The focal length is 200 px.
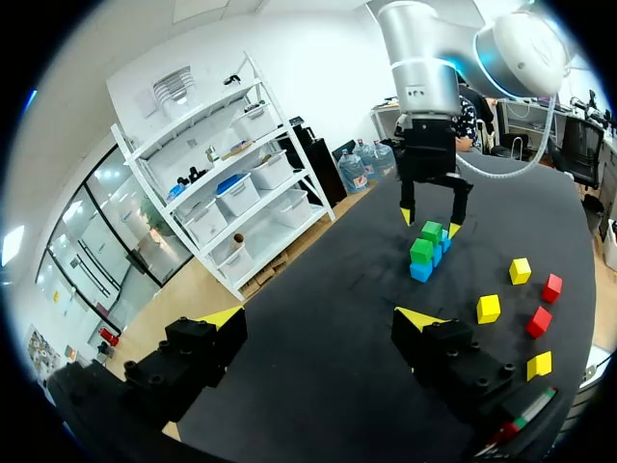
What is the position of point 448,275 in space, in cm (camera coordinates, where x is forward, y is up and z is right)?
(29.2, -6.8, 22.5)

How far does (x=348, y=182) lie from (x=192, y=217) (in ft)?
5.03

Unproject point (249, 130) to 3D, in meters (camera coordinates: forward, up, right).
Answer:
(1.264, 0.756, -0.494)

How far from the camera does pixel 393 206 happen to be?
501 millimetres

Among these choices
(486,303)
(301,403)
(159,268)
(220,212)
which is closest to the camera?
(486,303)

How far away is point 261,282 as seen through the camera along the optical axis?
1.59 metres

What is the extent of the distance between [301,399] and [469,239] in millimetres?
411

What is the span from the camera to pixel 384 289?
333mm

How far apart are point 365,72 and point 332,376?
123.26 inches

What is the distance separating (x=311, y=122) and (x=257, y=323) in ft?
7.05

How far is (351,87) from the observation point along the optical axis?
2074 millimetres

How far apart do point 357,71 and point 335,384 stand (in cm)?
303.4

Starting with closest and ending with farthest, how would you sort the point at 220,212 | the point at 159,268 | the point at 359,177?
the point at 220,212, the point at 359,177, the point at 159,268

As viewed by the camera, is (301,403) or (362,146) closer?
(301,403)

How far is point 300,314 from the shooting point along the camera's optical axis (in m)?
0.36

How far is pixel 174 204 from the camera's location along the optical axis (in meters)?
1.09

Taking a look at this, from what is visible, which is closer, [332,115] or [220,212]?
[220,212]

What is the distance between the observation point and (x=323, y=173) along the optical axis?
1.87m

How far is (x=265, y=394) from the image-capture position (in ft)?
0.82

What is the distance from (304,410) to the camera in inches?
8.48

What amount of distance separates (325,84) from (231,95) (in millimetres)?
1267

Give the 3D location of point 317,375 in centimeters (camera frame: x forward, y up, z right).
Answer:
(25.7, -21.4, 0.0)
